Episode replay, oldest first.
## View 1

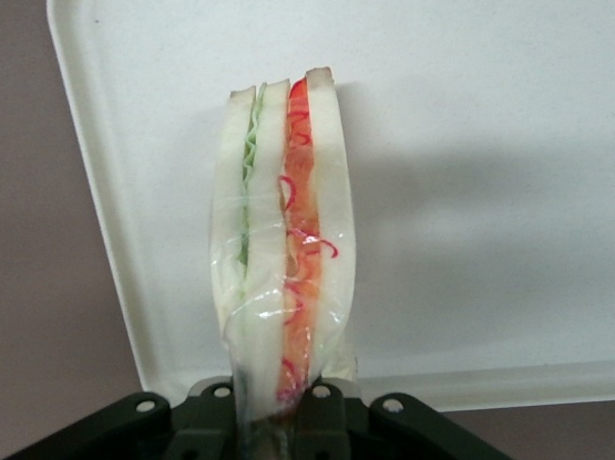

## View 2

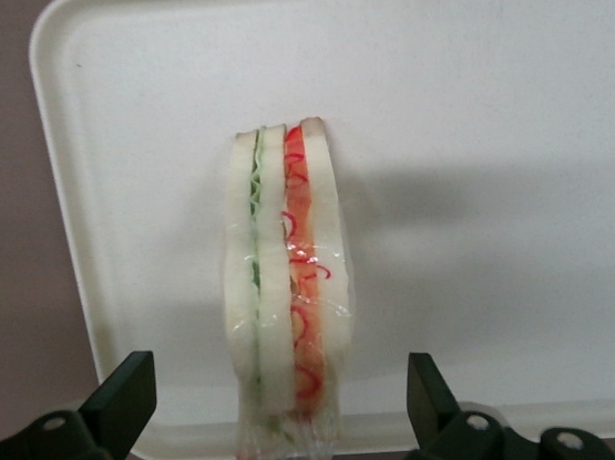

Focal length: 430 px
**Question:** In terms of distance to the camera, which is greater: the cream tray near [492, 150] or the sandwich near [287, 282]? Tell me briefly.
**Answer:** I think the cream tray.

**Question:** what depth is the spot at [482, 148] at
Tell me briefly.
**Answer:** About 22 cm.

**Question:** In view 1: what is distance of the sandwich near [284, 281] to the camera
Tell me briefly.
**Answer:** Roughly 12 cm.

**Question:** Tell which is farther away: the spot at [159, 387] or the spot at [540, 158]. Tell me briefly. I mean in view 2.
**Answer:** I'd go with the spot at [159, 387].

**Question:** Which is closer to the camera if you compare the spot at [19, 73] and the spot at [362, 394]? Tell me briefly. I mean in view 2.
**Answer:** Should be the spot at [19, 73].

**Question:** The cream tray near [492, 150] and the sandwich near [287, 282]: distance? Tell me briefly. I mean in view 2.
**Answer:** approx 14 cm

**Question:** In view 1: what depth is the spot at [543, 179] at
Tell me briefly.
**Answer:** Maybe 22 cm.

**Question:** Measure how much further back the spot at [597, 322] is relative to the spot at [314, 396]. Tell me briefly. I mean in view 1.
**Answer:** Around 12 cm deeper.

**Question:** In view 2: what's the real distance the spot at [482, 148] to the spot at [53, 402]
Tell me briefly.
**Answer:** The distance is about 30 cm.

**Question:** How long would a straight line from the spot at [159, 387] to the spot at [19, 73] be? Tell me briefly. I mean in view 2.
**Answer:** Roughly 19 cm in a straight line.

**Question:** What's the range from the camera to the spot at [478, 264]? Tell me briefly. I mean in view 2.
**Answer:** 24 cm or so.

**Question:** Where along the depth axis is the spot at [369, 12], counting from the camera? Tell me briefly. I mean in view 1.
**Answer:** I'd say 20 cm.

